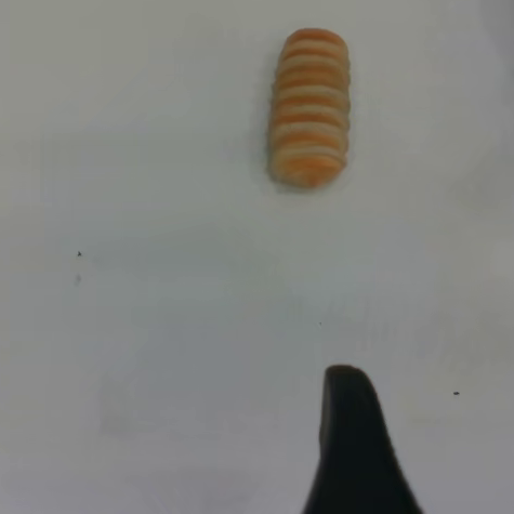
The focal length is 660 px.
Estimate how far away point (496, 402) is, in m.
0.487
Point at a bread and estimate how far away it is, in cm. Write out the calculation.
Pixel: (310, 107)
Edges: (305, 189), (313, 29)
Apparent size = √((313 - 305)² + (189 - 29)²) = 160 px
Real size ≈ 13.9 cm
Depth = focal length · real size / apparent size = 660 · 13.9 / 160 = 57.3 cm
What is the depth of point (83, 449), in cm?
46.3
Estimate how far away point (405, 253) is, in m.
0.530
